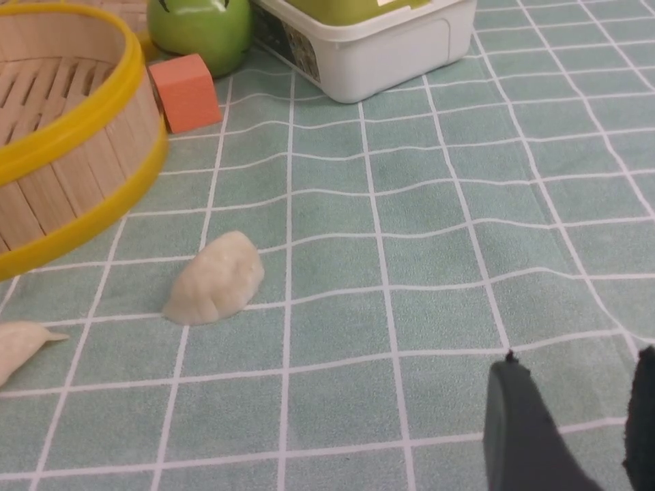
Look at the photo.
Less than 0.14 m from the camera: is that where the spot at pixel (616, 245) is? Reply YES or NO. NO
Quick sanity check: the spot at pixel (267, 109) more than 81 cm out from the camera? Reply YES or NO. NO
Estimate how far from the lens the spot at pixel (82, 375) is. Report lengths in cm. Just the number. 28.0
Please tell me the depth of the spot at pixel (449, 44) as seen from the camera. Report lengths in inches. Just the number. 17.6
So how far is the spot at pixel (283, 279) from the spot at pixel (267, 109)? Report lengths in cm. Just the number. 17.0
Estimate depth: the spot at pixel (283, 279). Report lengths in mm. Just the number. 314
